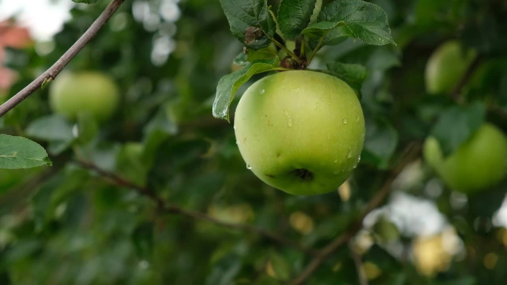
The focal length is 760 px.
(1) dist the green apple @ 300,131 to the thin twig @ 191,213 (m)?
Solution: 0.284 m
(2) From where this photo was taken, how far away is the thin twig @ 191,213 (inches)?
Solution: 27.8 in
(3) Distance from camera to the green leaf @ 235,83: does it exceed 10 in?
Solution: yep
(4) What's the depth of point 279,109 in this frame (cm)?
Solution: 44.5 cm
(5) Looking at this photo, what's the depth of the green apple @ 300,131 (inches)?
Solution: 17.5 in
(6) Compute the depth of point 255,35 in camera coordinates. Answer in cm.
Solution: 46.7 cm
